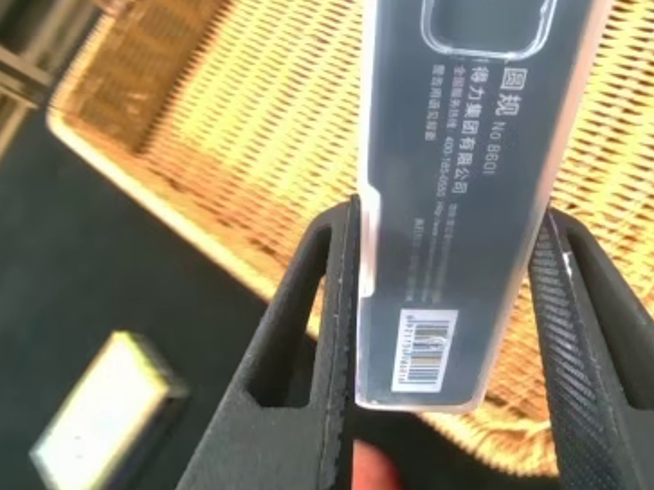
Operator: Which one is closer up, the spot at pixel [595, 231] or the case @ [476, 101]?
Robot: case @ [476, 101]
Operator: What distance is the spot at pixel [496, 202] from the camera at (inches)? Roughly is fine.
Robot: 4
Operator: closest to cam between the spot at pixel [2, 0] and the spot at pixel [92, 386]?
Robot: spot at pixel [92, 386]
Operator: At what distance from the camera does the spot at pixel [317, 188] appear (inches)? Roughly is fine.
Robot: 13
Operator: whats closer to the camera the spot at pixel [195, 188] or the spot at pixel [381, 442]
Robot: spot at pixel [381, 442]
